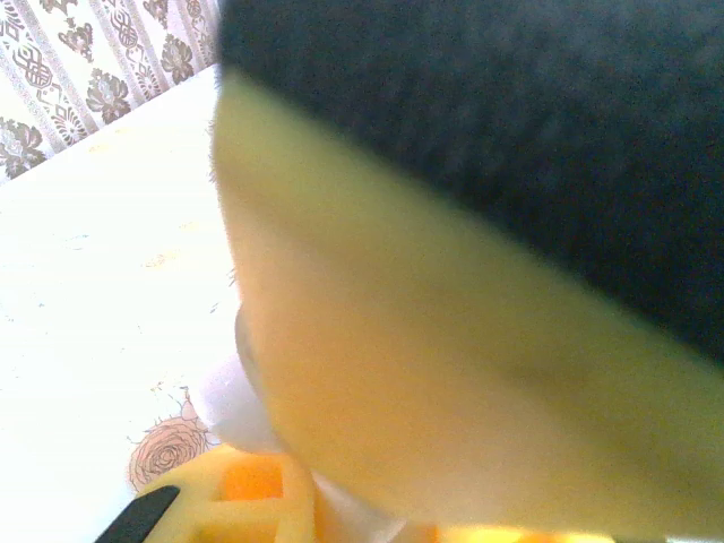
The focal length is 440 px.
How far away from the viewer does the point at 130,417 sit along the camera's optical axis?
246 millimetres

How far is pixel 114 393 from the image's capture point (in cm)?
26.0

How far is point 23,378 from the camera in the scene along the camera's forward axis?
275 mm

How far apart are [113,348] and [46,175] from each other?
311 mm

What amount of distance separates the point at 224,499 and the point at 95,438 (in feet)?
0.74

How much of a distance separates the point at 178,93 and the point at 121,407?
52.1cm

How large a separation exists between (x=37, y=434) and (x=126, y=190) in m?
0.27

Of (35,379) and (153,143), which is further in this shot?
(153,143)

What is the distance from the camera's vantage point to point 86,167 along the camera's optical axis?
48.3cm

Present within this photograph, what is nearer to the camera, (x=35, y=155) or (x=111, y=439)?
(x=111, y=439)

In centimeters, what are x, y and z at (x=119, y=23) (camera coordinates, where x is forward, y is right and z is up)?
(57.8, -32.7, 33.0)

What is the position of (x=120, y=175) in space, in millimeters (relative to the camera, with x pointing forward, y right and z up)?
(461, -259, 102)

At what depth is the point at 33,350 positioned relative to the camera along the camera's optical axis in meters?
0.29

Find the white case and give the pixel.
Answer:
(226, 407)

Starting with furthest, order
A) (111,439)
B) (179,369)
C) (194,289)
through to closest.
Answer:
1. (194,289)
2. (179,369)
3. (111,439)

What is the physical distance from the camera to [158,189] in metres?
0.43

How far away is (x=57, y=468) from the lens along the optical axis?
228 mm

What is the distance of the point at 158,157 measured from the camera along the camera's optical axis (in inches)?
19.04
